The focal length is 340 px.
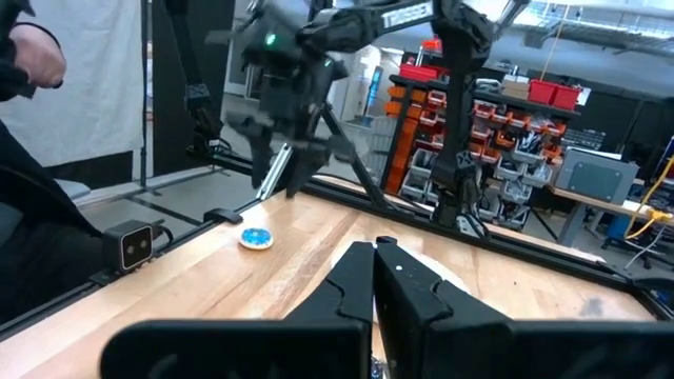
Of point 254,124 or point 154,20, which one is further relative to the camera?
point 154,20

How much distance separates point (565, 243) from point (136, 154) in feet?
10.196

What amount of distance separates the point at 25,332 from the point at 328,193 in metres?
0.543

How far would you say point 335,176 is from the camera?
0.876 m

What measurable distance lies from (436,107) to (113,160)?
219.9 cm

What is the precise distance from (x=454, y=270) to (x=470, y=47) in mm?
376

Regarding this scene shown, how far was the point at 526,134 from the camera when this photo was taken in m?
2.000

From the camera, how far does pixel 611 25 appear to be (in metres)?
3.802

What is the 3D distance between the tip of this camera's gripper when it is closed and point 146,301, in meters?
0.331

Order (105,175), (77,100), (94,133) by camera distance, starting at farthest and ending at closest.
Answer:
(105,175) → (94,133) → (77,100)

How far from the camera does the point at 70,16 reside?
177.4 cm

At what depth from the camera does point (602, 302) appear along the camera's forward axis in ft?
1.871

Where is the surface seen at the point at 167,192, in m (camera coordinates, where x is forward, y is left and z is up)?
(2.641, 1.332, -0.003)

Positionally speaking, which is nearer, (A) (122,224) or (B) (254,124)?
(A) (122,224)

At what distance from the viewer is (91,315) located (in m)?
0.316

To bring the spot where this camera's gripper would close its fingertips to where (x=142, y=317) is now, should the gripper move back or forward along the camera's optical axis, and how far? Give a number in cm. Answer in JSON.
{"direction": "forward", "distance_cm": 21.8}

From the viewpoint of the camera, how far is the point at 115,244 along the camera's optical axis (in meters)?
0.360

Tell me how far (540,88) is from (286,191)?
202.5 cm

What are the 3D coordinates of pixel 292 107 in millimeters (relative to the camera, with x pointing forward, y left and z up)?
(424, 58, 104)

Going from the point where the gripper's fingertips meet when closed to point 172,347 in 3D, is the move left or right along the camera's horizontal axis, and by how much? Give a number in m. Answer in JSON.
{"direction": "left", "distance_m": 0.028}

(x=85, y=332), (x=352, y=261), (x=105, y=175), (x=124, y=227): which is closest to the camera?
(x=352, y=261)

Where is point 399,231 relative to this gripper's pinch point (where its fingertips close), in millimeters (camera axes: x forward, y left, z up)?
(568, -110, -60)

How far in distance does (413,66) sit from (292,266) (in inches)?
94.79

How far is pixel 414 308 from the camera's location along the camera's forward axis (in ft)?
0.210

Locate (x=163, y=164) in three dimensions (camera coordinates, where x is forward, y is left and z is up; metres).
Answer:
(2.751, 1.423, 0.219)

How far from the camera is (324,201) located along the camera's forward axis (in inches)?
29.34

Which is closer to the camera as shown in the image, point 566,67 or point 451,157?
point 451,157
